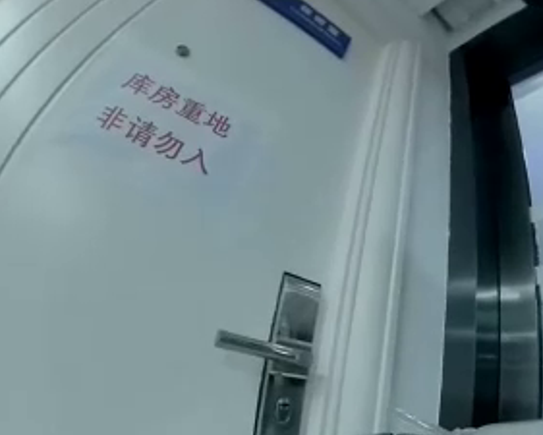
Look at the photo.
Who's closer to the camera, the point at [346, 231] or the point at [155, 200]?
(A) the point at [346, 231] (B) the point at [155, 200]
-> B
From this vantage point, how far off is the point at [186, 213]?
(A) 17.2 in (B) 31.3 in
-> A
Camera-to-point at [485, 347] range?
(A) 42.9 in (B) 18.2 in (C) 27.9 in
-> B
